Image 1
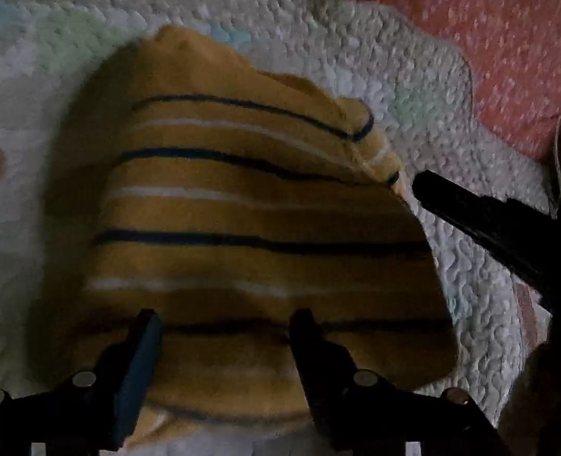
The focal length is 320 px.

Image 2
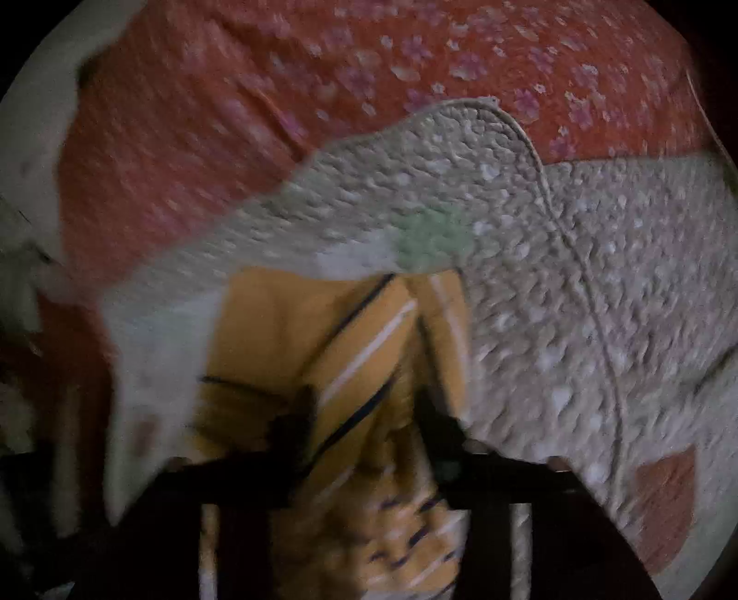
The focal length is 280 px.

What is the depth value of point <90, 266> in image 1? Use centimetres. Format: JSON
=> {"value_cm": 12.6}
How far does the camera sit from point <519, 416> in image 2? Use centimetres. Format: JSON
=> {"value_cm": 14.0}
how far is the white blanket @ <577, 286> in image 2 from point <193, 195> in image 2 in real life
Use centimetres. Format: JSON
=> {"value_cm": 44.3}
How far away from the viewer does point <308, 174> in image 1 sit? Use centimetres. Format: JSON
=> {"value_cm": 16.9}
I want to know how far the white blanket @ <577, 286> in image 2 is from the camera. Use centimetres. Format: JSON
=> {"value_cm": 16.3}
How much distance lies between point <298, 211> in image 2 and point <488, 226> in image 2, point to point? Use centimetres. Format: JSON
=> {"value_cm": 20.9}
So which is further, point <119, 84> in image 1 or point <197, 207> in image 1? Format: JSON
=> {"value": "point <119, 84> in image 1"}
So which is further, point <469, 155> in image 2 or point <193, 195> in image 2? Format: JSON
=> {"value": "point <193, 195> in image 2"}
